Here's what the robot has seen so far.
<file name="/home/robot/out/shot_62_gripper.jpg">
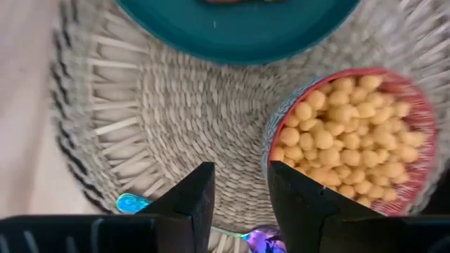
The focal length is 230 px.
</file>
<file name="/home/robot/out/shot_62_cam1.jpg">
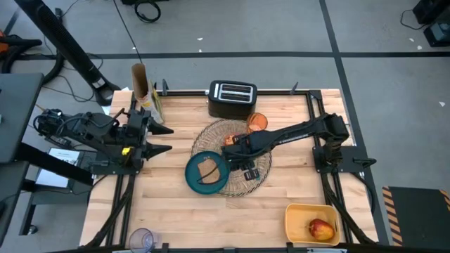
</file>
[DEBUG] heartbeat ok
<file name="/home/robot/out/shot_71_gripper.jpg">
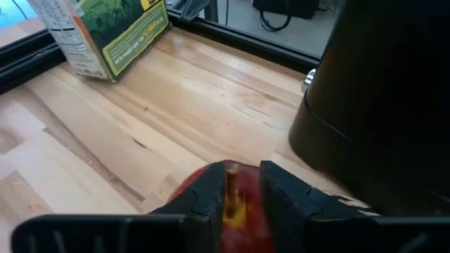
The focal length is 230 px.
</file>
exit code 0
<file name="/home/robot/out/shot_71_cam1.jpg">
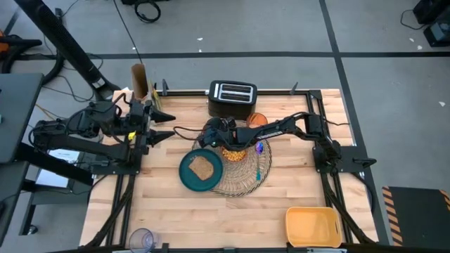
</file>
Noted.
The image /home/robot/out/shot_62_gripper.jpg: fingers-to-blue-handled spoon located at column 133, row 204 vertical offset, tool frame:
down: 7.0 cm
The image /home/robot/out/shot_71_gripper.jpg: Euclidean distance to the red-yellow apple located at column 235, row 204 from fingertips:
1.8 cm
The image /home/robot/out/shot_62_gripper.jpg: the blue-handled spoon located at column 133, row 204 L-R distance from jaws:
left: 8.5 cm
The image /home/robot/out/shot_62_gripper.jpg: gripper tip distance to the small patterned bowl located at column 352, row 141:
8.7 cm
